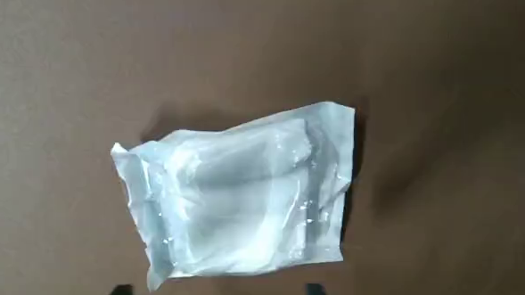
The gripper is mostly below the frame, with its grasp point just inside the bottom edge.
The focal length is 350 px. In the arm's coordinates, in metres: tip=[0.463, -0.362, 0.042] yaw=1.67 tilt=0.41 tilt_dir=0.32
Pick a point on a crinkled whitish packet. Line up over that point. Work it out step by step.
Crinkled whitish packet: at (237, 194)
Spot straight below the gripper: (219, 245)
Error right in the picture ≈ 0.010 m
Error up in the picture ≈ 0.032 m
Picture right, in the arm's axes = (cos(yaw), sin(yaw)) = (cos(1.67), sin(1.67)) = (-0.099, 0.995)
Picture up, in the arm's axes = (-sin(yaw), cos(yaw)) = (-0.995, -0.099)
Move = error right · picture right + error up · picture up = 0.010 · (-0.099, 0.995) + 0.032 · (-0.995, -0.099) = (-0.033, 0.007) m
New position = tip + move = (0.463, -0.362) + (-0.033, 0.007) = (0.430, -0.355) m
Length of the move = √((-0.033)² + 0.007²) = 0.034 m
Lined up to begin with (within 0.02 m)? 0.034 ≥ 0.02, so no
